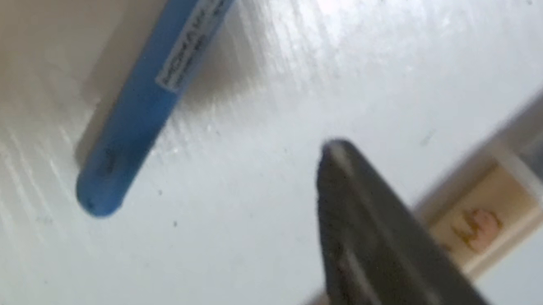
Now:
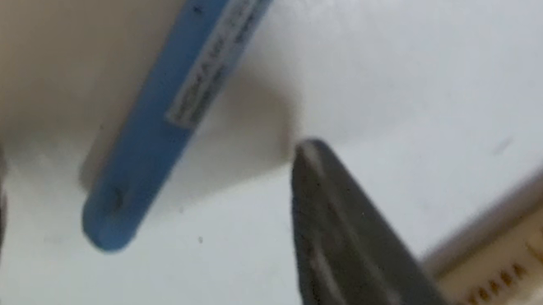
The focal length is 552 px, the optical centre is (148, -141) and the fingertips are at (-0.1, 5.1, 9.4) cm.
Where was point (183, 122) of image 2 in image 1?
[171, 85]
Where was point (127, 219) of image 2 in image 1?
[119, 182]
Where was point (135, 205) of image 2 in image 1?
[126, 168]
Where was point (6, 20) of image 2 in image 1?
[27, 1]
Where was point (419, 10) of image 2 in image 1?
[355, 6]
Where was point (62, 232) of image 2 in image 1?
[55, 206]
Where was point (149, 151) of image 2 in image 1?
[140, 113]
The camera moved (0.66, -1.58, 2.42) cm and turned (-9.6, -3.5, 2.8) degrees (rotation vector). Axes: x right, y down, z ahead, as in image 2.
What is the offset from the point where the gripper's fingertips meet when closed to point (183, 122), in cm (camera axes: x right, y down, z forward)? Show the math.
Same point in image 1: (171, 85)
Lens distortion: small
With the camera's turn undone = (171, 85) rotated by (9.6, 3.5, -2.8) degrees = (211, -18)
Parallax in y = -18 - 122 = -140 px
Pixels from centre = -18 - (-141) = 123 px
Depth = (focal length * move down - pixels from centre * move ahead) / parallax = (552 * (-1.58) - 123 * 2.42) / (-140) = (-872.16 - 297.66) / (-140) = -1169.82 / (-140) = 8.4 cm
Right of the camera: about 0.5 cm
Down from the camera: about 3.7 cm
From the fingertips = (right, down, depth) - fingertips = (0.5, 3.7, 8.4) - (-0.1, 5.1, 9.4) = (0.6, -1.4, -1.0) cm
Between the fingers? maybe
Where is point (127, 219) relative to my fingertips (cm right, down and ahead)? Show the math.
Same point in image 1: (119, 182)
Lens distortion: small
With the camera's turn undone = (119, 182) rotated by (9.6, 3.5, -2.8) degrees = (166, 68)
Parallax in y = 68 - 219 = -151 px
Pixels from centre = 68 - (-141) = 209 px
Depth = (focal length * move down - pixels from centre * move ahead) / parallax = (552 * (-1.58) - 209 * 2.42) / (-151) = (-872.16 - 505.78) / (-151) = -1377.94 / (-151) = 9.1 cm
Right of the camera: about -0.3 cm
Down from the camera: about 5.6 cm
From the fingertips = (right, down, depth) - fingertips = (-0.3, 5.6, 9.1) - (-0.1, 5.1, 9.4) = (-0.2, 0.5, -0.3) cm
Between the fingers? yes
